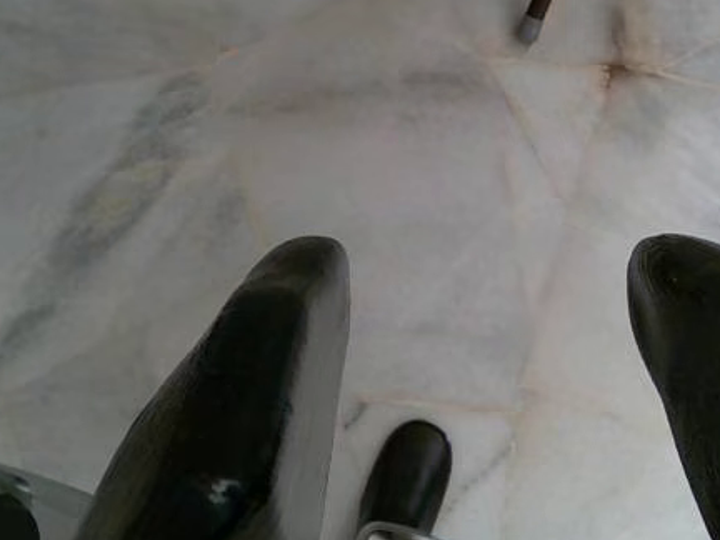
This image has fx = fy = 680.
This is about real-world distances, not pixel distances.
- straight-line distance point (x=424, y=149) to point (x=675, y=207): 26.5 cm
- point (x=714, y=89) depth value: 67.8 cm
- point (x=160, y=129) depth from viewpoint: 76.7 cm
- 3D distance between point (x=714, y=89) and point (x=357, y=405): 49.4 cm
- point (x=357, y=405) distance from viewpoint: 67.8 cm
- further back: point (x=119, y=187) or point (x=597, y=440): Point (x=119, y=187)
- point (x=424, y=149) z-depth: 70.9 cm
